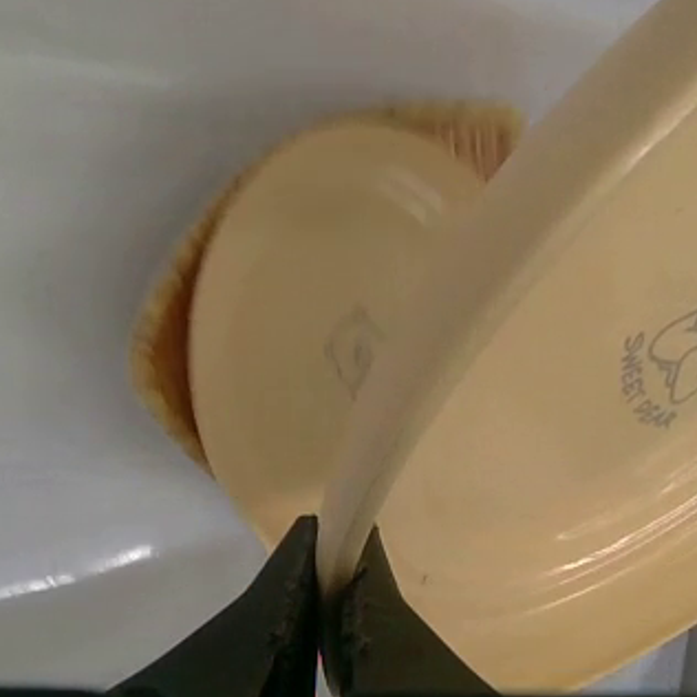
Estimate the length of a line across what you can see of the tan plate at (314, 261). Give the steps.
True size: about 16.0 cm
Edges: (212, 474), (390, 129)
Apparent size = sqrt((390 - 212)^2 + (474 - 129)^2) = 388 px
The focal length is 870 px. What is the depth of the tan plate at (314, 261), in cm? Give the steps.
Distance = focal length * true size / apparent size = 870 * 16.0 / 388 = 35.9 cm
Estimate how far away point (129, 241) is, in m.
0.333
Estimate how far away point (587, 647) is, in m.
0.218
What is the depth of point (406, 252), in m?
0.389
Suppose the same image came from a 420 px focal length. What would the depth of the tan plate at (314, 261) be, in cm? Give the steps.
Distance = focal length * true size / apparent size = 420 * 16.0 / 388 = 17.3 cm
